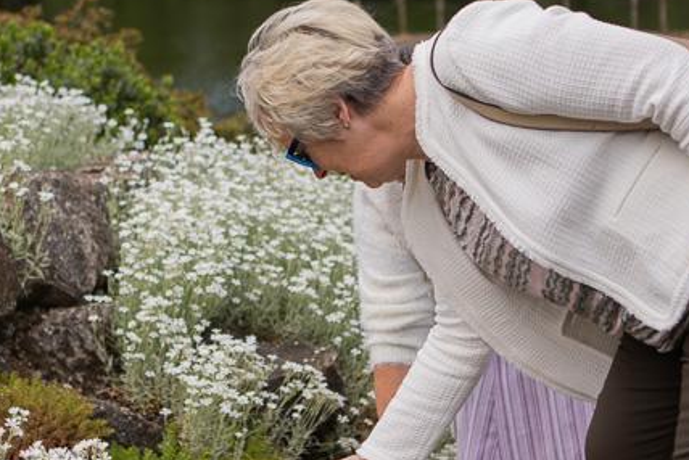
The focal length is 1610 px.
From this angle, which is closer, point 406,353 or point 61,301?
point 406,353

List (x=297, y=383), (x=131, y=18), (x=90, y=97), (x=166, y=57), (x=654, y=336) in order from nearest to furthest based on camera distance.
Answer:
(x=654, y=336), (x=297, y=383), (x=90, y=97), (x=166, y=57), (x=131, y=18)

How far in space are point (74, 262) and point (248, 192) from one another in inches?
37.3

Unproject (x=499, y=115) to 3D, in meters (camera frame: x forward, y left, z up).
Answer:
(2.70, -0.26, 0.19)

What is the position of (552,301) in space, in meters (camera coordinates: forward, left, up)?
(2.86, -0.37, -0.13)

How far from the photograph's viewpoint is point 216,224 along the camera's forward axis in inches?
218

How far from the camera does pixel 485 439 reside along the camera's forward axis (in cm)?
420

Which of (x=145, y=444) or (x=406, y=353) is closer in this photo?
(x=406, y=353)

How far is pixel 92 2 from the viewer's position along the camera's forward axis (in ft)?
40.9

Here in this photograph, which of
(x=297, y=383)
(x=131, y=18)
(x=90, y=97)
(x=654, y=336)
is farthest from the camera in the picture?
(x=131, y=18)

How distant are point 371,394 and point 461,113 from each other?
263 centimetres

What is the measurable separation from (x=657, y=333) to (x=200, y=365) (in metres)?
2.01

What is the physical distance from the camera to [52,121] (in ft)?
23.1

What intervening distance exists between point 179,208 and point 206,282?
438 millimetres

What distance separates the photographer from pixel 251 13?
38.2 meters

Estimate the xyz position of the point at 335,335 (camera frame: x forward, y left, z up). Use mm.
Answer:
(5461, 30, -356)

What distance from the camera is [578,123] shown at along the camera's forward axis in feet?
8.77

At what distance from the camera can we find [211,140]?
23.2 ft

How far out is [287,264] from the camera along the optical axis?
5.77 metres

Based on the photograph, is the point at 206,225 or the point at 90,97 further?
the point at 90,97

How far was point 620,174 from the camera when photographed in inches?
106

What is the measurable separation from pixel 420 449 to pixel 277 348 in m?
2.11

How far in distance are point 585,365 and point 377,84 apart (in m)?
0.71
